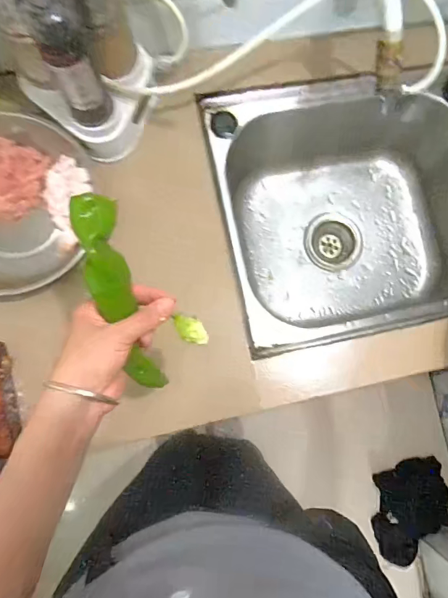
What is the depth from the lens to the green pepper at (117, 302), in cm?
37.5
